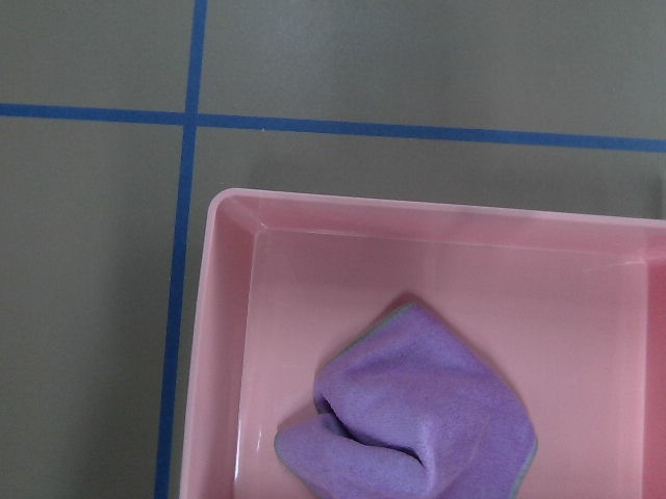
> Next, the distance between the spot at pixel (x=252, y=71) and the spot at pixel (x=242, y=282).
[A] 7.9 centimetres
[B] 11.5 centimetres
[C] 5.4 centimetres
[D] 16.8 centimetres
[D] 16.8 centimetres
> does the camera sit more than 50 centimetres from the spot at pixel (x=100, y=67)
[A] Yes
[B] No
[B] No
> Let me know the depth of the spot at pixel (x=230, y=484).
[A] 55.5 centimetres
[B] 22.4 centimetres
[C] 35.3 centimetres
[C] 35.3 centimetres
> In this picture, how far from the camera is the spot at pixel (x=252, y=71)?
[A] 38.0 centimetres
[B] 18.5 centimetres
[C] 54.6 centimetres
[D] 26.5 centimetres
[A] 38.0 centimetres
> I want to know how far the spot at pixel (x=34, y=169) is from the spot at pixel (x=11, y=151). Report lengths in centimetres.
2.4 centimetres
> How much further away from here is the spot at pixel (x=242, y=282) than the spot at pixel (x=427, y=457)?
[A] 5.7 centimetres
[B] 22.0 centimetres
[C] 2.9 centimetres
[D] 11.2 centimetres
[A] 5.7 centimetres
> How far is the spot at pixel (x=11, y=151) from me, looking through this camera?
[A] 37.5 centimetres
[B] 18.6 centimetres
[A] 37.5 centimetres
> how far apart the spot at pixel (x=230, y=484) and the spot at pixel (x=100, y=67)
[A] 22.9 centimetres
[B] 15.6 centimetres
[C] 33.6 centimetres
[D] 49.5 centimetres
[C] 33.6 centimetres
